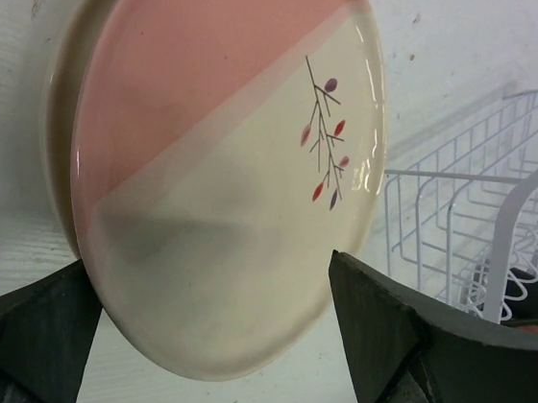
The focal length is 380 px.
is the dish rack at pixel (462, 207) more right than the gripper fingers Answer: yep
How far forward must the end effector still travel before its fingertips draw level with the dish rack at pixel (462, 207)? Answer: 21.1 cm
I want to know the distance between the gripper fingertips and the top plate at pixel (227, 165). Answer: 5.1 cm
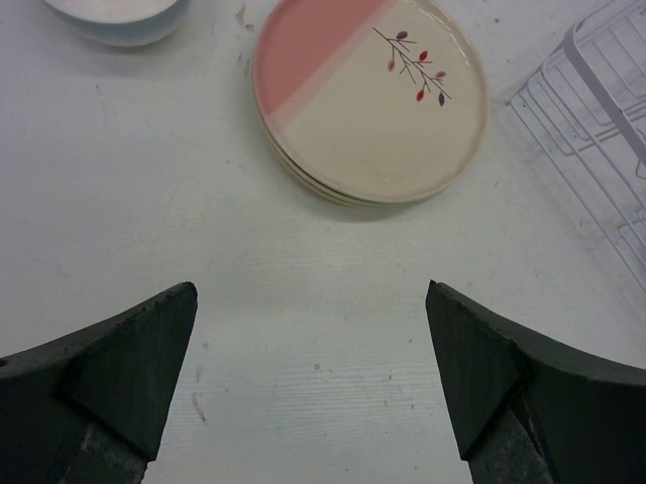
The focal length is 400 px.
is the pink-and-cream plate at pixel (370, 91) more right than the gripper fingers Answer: yep
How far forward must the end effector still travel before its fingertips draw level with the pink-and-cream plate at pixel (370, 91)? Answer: 23.6 cm
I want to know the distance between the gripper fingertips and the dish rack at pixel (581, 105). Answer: 43.0 cm
